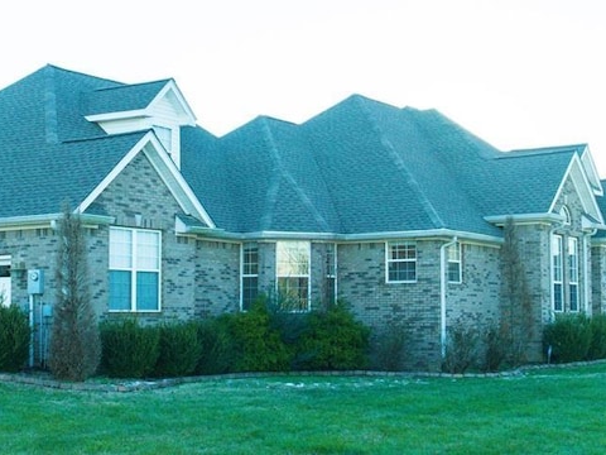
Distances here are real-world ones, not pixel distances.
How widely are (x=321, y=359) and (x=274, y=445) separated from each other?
1229 centimetres

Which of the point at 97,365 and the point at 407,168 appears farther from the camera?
the point at 407,168

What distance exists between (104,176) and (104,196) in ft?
1.68

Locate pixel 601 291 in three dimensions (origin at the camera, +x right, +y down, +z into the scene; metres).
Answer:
(10.07, 2.15, 35.25)

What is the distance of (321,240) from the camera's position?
2711 centimetres

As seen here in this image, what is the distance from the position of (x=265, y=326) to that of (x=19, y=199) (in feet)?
21.0

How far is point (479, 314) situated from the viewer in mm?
28358

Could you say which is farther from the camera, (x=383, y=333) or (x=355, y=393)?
(x=383, y=333)

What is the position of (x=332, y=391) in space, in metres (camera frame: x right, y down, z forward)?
(0.55, 3.05, 19.46)

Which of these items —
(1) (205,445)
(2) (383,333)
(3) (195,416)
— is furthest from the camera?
(2) (383,333)

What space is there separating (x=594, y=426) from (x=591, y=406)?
102 inches

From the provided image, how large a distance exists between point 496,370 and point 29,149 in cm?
1243

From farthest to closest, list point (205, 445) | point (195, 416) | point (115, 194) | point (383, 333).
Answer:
point (383, 333) → point (115, 194) → point (195, 416) → point (205, 445)

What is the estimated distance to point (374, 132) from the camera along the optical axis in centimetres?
3142

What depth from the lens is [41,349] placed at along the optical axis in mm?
21577

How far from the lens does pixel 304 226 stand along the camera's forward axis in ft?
88.1

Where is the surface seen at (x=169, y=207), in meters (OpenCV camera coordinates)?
(-3.06, -0.45, 23.97)

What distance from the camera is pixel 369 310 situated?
89.5ft

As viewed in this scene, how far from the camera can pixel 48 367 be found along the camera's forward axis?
20985mm

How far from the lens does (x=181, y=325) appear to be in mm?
22375

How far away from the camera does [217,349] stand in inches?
908

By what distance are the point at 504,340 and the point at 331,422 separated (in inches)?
482

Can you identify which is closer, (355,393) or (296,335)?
(355,393)
